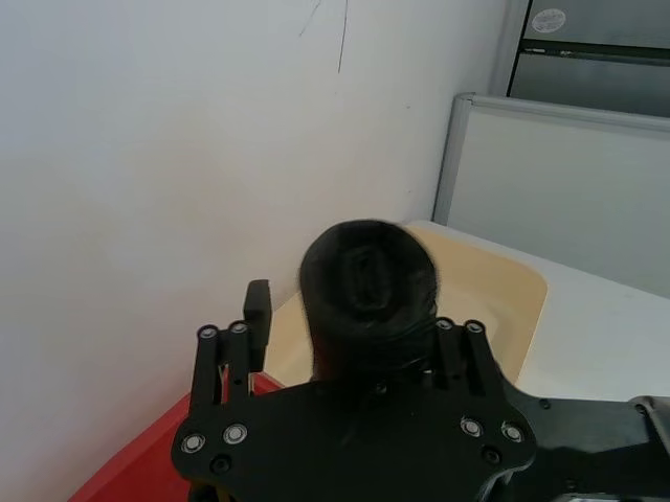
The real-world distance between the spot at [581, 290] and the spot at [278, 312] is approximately 51.3cm.
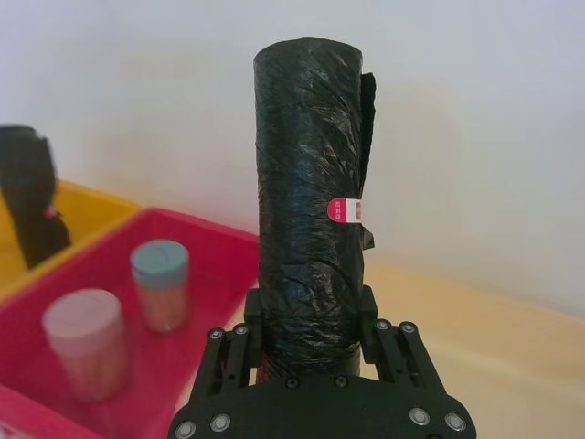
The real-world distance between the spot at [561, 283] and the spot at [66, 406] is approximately 46.6cm.
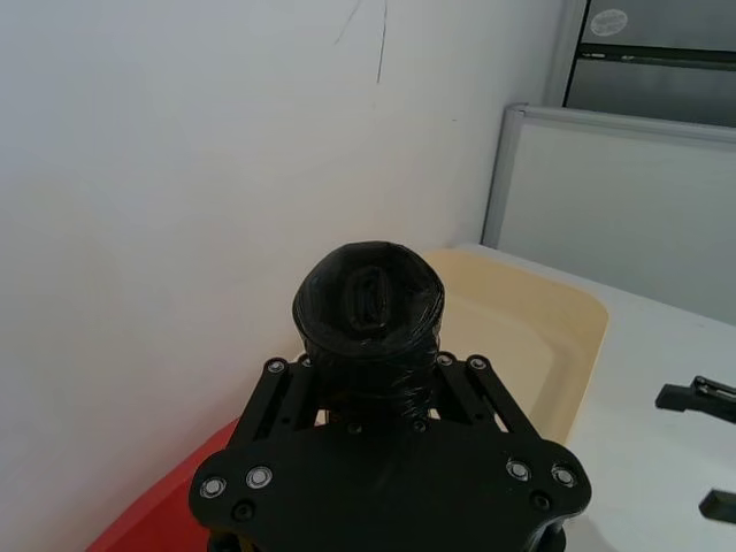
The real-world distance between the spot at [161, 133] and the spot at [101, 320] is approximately 13.3cm.
